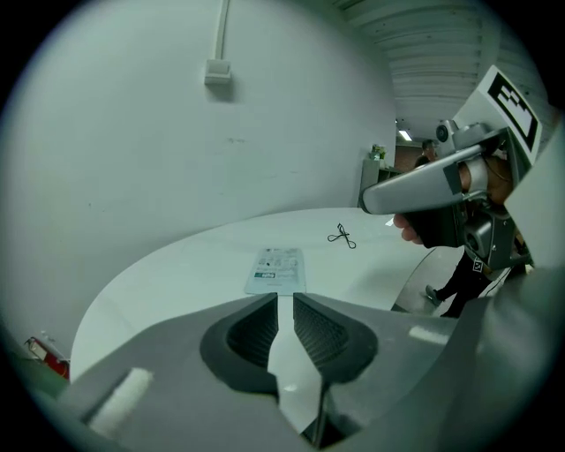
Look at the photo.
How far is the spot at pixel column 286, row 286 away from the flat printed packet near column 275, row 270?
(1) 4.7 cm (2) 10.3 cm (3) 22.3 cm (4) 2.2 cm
1

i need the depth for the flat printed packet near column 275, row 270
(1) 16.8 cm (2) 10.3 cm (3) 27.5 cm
3

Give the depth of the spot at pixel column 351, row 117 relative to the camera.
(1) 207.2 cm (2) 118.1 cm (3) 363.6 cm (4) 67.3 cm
4

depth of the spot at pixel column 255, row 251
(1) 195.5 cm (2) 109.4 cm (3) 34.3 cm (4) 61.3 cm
3

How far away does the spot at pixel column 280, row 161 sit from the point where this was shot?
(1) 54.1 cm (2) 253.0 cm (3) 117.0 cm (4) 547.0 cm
1

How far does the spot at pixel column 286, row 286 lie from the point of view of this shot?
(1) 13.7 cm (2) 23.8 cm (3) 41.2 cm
2

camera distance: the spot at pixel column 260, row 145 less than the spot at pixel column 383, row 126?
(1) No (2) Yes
2

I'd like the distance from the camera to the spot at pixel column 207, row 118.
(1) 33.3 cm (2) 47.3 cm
1

